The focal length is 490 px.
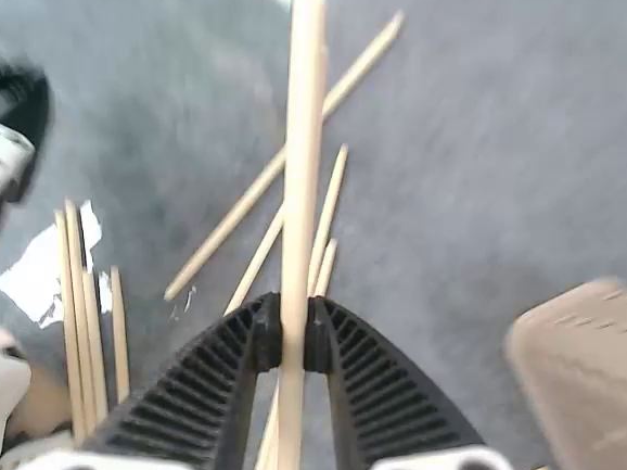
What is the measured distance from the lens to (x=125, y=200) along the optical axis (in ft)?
0.903

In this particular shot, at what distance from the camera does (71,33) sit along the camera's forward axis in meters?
0.280

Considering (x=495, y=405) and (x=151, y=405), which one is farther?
(x=495, y=405)

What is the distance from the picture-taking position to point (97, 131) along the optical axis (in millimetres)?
277

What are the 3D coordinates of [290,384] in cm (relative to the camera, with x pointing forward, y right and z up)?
(12.4, -0.6, -3.8)

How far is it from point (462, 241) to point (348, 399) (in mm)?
195

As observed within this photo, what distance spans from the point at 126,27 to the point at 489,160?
8.56 inches

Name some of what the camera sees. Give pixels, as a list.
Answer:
- wooden chopstick (301, 132)

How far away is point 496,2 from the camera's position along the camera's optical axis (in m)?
0.276

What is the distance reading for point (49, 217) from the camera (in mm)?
275

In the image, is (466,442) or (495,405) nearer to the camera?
(466,442)

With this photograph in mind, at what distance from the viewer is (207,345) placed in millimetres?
106

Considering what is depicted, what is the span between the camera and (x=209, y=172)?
0.275 m

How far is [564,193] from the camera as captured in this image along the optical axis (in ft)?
0.886

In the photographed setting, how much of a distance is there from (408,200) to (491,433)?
5.28 inches

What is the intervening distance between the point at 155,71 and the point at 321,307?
21.0 cm

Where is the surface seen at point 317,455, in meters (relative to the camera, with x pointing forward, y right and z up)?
(0.263, 0.002, -0.118)
